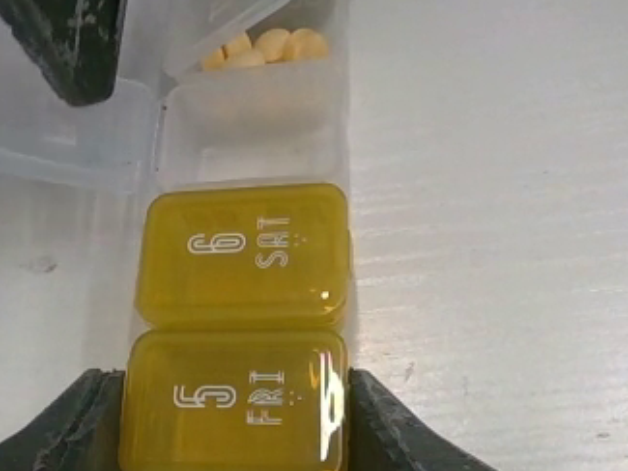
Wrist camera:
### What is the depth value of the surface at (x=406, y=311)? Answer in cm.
16.1 cm

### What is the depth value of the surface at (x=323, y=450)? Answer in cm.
12.4 cm

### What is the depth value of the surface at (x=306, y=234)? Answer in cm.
14.2 cm

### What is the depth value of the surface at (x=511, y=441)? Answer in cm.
14.7 cm

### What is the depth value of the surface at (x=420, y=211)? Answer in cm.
17.2 cm

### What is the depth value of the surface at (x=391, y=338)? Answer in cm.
15.8 cm

